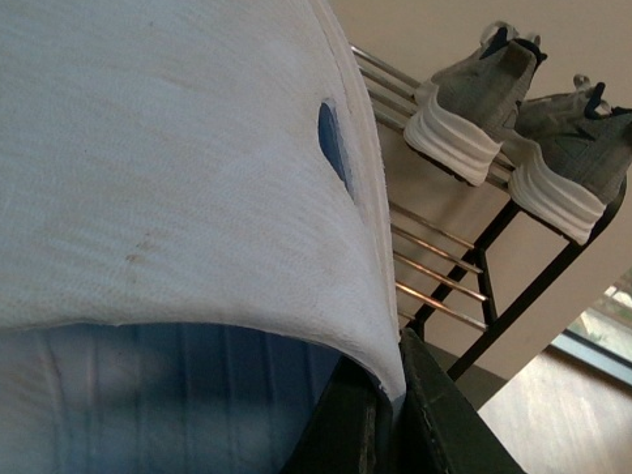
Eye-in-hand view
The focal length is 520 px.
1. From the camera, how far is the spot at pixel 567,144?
Approximately 17 in.
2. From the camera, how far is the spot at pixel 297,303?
Approximately 3 in.
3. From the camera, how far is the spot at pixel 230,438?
Approximately 5 in.
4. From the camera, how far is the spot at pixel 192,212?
Approximately 3 in.
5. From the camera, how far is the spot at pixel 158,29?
Approximately 3 in.
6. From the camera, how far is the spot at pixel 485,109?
Approximately 16 in.
